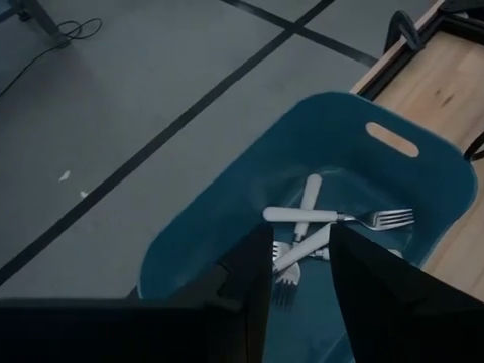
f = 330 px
How far should you strafe to line up with the handle near (276, 213)? Use a full sentence. Answer: Taken left-right from the claw, the handle near (276, 213) is located 0.5 inches to the left.
sideways move needed to align with the fork near (377, 220)? Use a full sentence. Answer: The lateral offset of the fork near (377, 220) from the gripper fingertips is 4.1 inches to the right.
What advance is still needed to bring the fingertips level with the fork near (377, 220)? Use a full sentence. Answer: To be level with the fork near (377, 220), the gripper must still advance 9.6 inches.
How far off are the gripper fingertips from the blue bin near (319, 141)? Use a full sentence. Answer: The separation between the fingertips and the blue bin measures 11.5 inches.
From this vantage point, how far off is the handle near (276, 213)? Tell me briefly. Answer: The depth of the handle near (276, 213) is 15.0 inches.
